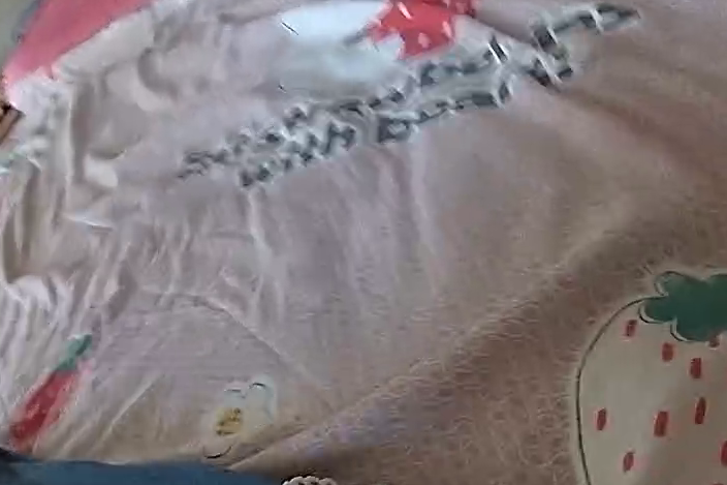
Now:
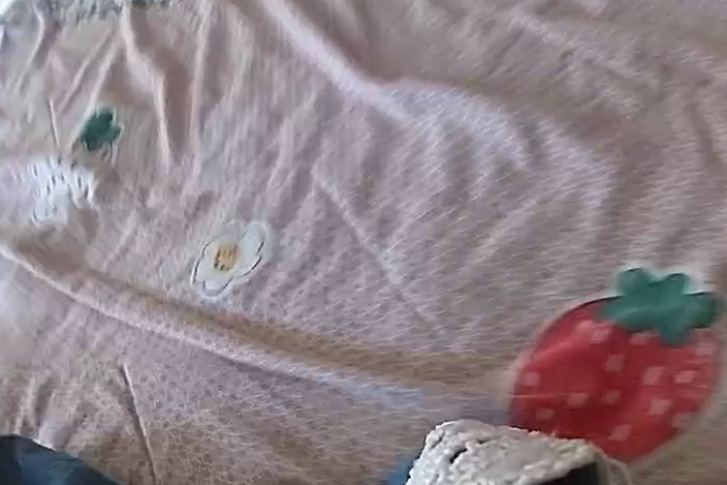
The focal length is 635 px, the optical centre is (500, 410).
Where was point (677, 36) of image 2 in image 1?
[135, 185]
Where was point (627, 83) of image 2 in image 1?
[101, 232]
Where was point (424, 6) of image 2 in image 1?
[49, 226]
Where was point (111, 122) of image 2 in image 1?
out of view
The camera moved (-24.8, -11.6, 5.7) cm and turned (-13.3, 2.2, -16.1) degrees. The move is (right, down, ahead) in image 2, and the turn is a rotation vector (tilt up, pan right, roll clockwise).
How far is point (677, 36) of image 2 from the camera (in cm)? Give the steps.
Same point in image 1: (135, 185)
Lens distortion: too large to triangulate
Depth ≈ 21.3 cm
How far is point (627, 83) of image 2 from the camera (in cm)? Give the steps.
Same point in image 1: (101, 232)
Lens distortion: too large to triangulate
Depth ≈ 21.0 cm
